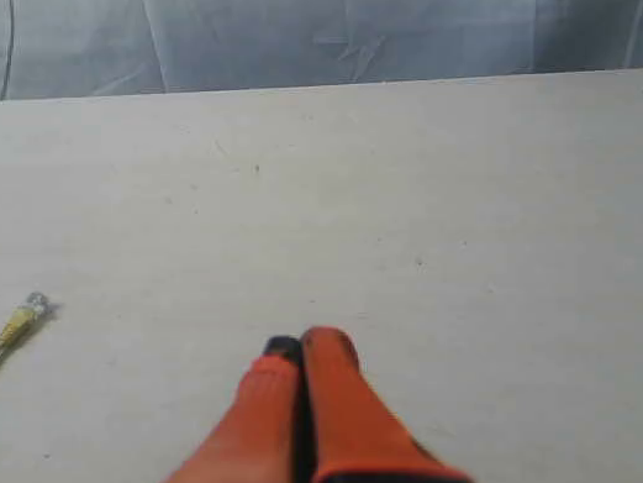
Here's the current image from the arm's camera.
- range to pixel (606, 66): 29.8 inches
- z offset pixel (84, 366) from pixel (254, 419): 10.0 inches
- viewer distance to pixel (563, 278): 15.8 inches
- sensor-to-pixel (327, 242) distance: 17.2 inches
- viewer distance to pixel (27, 17): 31.7 inches
- pixel (259, 77) depth: 32.4 inches
